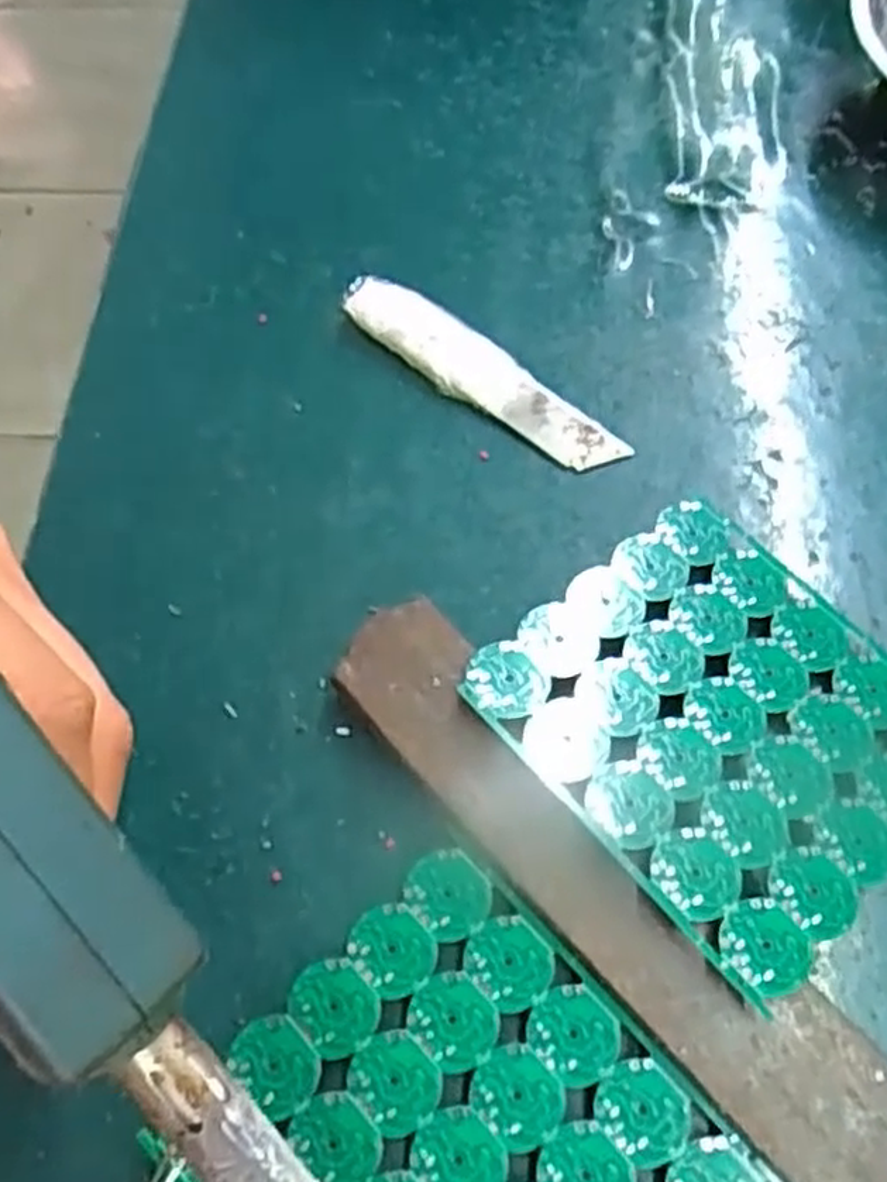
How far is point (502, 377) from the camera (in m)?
0.308
